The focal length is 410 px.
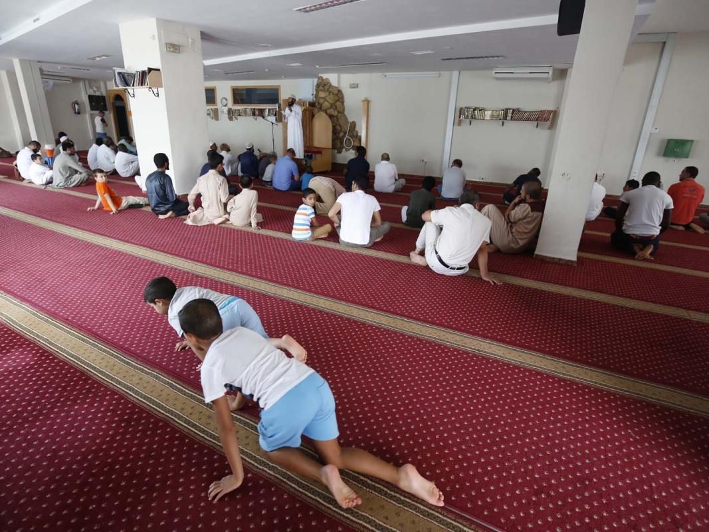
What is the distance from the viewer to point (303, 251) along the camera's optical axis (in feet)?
13.0

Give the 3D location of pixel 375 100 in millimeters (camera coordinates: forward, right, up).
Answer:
(9771, 509, 3968)

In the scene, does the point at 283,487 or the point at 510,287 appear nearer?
the point at 283,487

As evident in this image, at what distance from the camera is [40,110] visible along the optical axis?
960cm

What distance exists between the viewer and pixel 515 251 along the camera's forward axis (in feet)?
13.4

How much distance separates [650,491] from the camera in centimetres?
149

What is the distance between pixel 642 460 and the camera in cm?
163

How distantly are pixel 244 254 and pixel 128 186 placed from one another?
4569 millimetres

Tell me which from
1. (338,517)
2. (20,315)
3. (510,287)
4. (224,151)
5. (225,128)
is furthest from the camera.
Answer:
(225,128)

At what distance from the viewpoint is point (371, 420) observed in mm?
1778

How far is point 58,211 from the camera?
5169 mm

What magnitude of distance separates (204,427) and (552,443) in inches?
57.4

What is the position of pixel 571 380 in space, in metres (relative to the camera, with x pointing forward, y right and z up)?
(2.12, 1.12, -0.59)

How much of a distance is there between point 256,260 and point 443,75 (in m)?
7.07

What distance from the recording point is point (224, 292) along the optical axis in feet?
9.73

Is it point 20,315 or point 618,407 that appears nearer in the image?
point 618,407

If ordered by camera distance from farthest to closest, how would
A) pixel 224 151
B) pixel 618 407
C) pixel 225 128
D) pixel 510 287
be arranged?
pixel 225 128 > pixel 224 151 > pixel 510 287 > pixel 618 407

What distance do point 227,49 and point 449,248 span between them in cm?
641

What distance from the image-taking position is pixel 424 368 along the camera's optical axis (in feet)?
7.09

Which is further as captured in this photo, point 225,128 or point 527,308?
point 225,128

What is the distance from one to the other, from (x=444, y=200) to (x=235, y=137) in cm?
852

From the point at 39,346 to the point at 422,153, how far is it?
28.2ft

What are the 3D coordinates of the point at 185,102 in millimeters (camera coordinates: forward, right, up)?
(5728, -2389, 2317)
